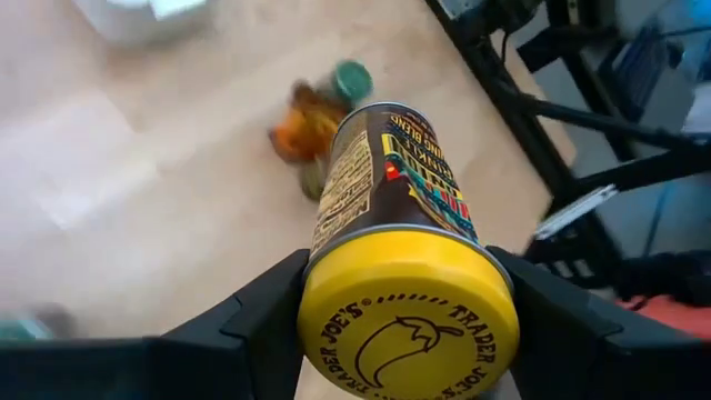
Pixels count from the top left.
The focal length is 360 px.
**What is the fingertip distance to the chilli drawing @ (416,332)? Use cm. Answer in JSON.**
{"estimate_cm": 4}

